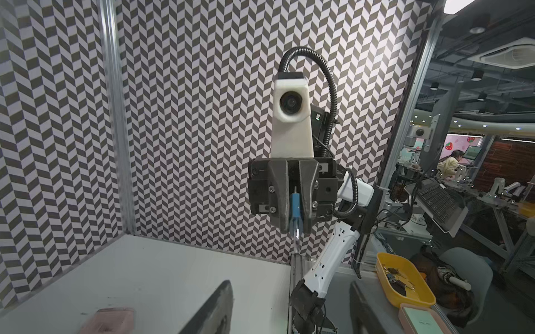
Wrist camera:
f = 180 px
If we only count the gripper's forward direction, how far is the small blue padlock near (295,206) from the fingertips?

55mm

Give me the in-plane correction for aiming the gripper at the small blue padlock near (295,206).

right by 7mm, up by 11mm

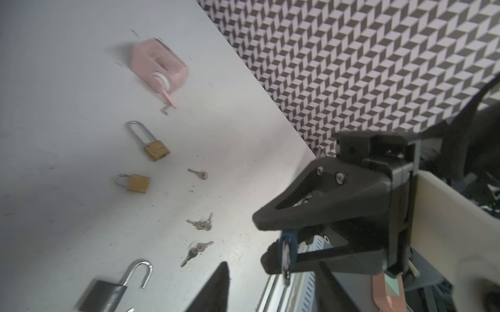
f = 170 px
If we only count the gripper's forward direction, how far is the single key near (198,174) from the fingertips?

244mm

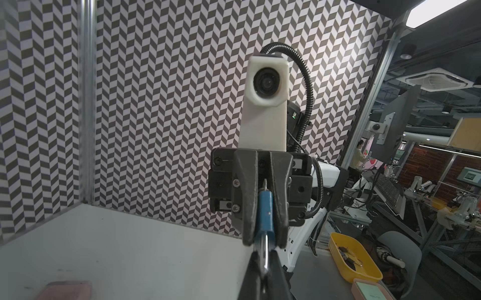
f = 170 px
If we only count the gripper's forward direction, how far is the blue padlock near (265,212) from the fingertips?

13mm

